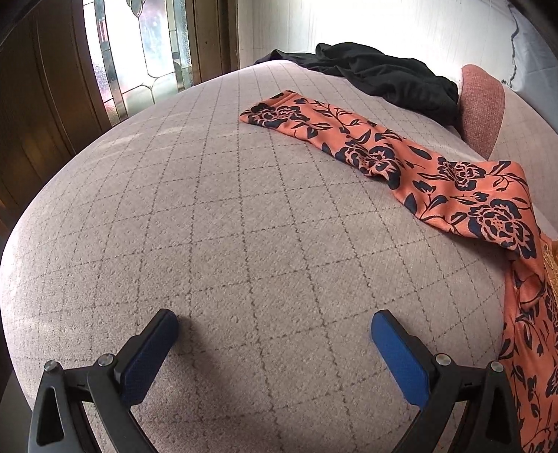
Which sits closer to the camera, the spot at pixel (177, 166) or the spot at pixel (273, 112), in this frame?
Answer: The spot at pixel (177, 166)
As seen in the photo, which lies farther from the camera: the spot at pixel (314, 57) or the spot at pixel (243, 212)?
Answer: The spot at pixel (314, 57)
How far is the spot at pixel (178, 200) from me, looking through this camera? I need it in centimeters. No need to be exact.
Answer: About 16 centimeters
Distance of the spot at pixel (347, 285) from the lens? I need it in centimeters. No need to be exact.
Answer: About 12 centimeters
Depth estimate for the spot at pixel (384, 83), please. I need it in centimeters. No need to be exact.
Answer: About 33 centimeters
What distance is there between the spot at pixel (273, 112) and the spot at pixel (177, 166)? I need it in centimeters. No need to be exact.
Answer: About 14 centimeters
